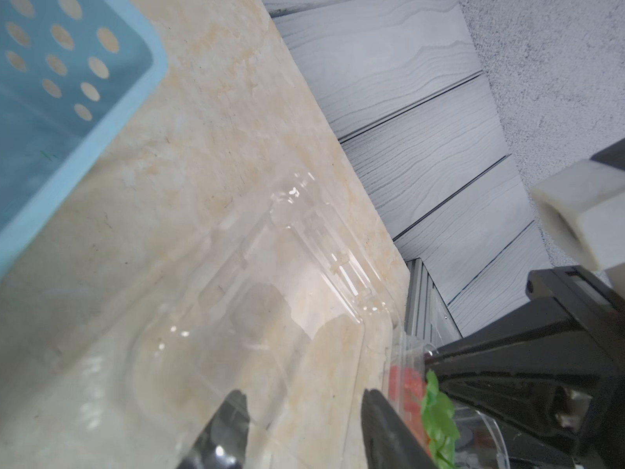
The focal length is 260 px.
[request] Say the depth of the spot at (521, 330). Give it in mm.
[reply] approx. 139 millimetres
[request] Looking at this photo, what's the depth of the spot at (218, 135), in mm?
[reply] approx. 233 millimetres
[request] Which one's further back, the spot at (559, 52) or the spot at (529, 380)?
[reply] the spot at (559, 52)
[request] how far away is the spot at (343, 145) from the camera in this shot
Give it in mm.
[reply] approx. 517 millimetres
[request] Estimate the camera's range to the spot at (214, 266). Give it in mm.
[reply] approx. 191 millimetres
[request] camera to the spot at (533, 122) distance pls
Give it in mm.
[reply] approx. 448 millimetres
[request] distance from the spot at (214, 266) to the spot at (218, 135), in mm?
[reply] approx. 114 millimetres
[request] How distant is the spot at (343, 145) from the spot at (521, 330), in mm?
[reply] approx. 432 millimetres
